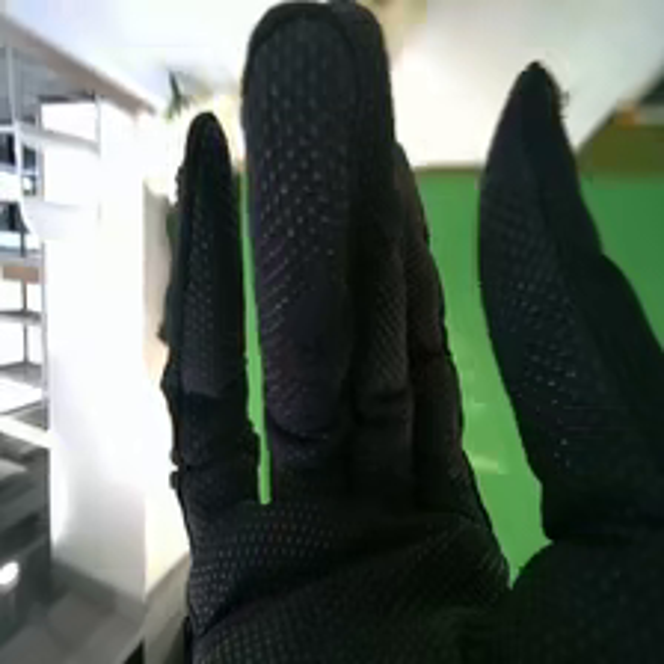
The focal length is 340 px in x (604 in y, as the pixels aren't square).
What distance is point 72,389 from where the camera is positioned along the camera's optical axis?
2.96 m

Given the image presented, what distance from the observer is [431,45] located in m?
0.16

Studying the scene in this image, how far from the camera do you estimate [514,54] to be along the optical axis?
15.8 cm

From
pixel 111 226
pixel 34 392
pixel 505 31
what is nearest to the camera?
pixel 505 31

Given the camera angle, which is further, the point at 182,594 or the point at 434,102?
the point at 182,594

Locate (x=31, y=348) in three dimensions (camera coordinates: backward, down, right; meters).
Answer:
(-3.802, 0.119, -3.484)

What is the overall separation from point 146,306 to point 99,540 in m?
1.31

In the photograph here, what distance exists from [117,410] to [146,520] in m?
0.59

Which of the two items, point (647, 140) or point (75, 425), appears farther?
point (75, 425)

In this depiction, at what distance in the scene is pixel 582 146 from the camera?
0.774 ft

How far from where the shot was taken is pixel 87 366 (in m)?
2.90

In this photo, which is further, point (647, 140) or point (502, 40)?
point (647, 140)

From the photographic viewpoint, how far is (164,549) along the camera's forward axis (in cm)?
297.4

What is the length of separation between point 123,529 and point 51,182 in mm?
1708

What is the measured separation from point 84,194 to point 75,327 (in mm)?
735

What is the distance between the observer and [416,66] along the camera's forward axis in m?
0.17

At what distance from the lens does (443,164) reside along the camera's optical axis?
0.29m

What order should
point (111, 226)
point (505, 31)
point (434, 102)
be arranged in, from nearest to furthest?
point (505, 31) → point (434, 102) → point (111, 226)

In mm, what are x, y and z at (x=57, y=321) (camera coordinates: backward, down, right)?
(-2963, -41, -2479)

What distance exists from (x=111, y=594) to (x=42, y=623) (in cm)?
46.7

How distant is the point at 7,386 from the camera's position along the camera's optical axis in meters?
3.64

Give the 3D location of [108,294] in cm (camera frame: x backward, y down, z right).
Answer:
(-280.4, -16.6, -191.7)

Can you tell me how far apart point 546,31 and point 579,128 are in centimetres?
9.4
